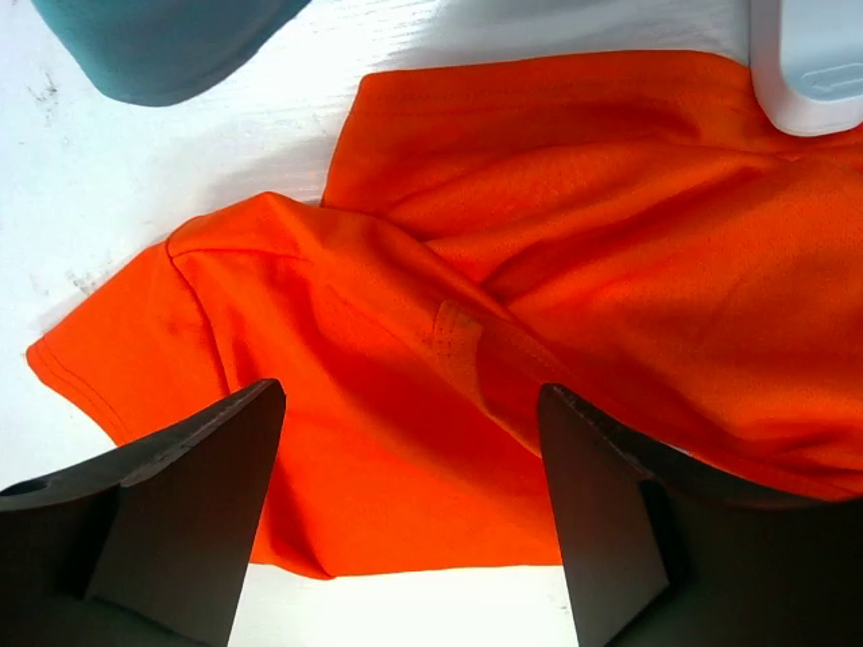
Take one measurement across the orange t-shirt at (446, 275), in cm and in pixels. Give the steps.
Physical size ≈ 21.5 cm
Endpoints: (434, 68), (464, 565)
Size in the image = √((464 − 434)² + (565 − 68)²) = 498 px
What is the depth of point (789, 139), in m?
0.184
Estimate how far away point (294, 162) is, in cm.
22.6
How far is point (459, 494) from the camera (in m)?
0.231
